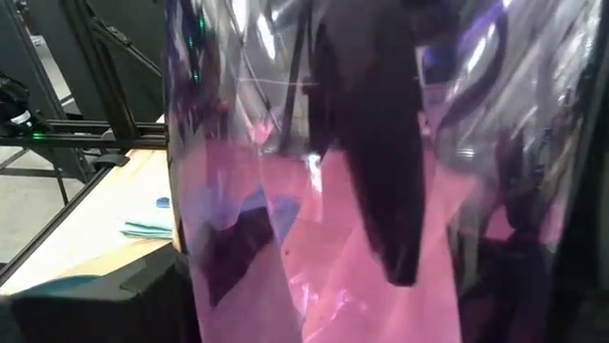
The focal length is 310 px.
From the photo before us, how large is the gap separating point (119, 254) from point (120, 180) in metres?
0.17

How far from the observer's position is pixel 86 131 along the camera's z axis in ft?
2.12

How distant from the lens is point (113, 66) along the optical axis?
52.7 cm

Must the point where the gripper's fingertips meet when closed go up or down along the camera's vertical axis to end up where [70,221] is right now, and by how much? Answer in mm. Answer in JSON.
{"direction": "down", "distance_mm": 53}

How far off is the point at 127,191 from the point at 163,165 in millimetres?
81

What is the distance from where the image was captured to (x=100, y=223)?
0.46 meters

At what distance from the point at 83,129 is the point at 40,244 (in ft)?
1.04

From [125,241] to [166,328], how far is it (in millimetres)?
431

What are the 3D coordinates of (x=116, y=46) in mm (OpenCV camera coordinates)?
(-310, -208, 498)

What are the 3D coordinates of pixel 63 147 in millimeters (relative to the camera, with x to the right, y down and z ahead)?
(-496, -54, 624)

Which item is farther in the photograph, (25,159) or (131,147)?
(25,159)

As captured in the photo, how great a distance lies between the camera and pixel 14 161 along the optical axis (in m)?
1.96

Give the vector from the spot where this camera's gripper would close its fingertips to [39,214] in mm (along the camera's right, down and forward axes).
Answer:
(-1382, 192, 1461)

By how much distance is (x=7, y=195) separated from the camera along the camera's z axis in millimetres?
1681

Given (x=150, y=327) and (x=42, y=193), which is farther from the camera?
(x=42, y=193)

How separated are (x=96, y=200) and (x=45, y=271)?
0.13 m

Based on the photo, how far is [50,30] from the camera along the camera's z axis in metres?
1.17

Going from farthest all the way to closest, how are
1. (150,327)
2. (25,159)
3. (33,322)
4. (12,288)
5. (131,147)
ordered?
1. (25,159)
2. (131,147)
3. (12,288)
4. (150,327)
5. (33,322)

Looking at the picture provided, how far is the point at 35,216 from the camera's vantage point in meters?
1.55

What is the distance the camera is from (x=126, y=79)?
0.59m

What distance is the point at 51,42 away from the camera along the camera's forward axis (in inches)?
47.89

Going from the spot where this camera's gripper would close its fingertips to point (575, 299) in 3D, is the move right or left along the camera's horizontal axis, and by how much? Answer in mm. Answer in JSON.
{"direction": "right", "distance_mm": 42}

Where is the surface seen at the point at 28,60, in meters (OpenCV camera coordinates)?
(-1.138, -0.463, 1.251)

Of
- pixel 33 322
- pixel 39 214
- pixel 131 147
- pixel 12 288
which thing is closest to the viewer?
pixel 33 322

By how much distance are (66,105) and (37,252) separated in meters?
1.43

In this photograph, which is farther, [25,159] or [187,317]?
[25,159]

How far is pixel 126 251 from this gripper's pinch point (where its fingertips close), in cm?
40.7
